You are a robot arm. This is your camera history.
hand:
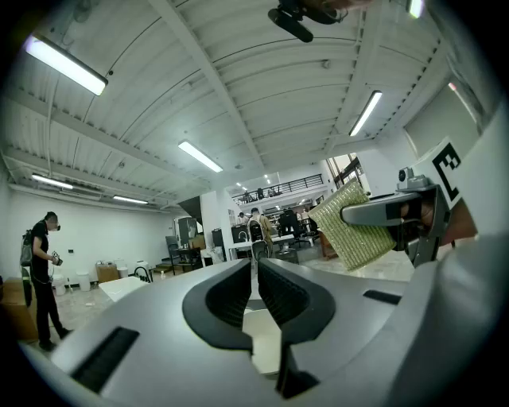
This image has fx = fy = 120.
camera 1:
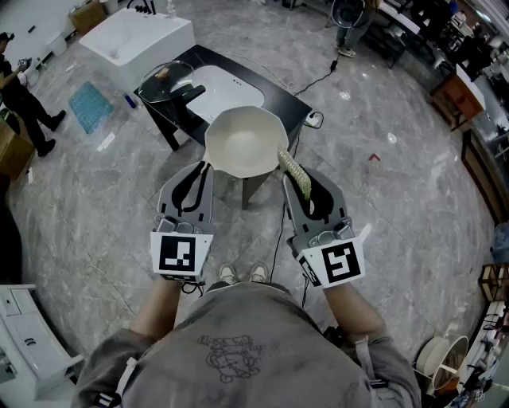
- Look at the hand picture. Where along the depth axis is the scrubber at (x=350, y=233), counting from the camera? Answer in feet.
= 0.5
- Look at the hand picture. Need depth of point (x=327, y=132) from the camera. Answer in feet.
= 7.7
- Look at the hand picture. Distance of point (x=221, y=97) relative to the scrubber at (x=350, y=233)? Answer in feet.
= 5.6
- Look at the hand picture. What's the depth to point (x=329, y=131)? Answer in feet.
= 7.4
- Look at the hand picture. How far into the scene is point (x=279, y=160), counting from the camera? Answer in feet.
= 10.9
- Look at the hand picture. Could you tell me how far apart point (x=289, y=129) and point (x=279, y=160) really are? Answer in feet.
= 4.0
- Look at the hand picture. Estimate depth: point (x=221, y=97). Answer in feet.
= 3.7
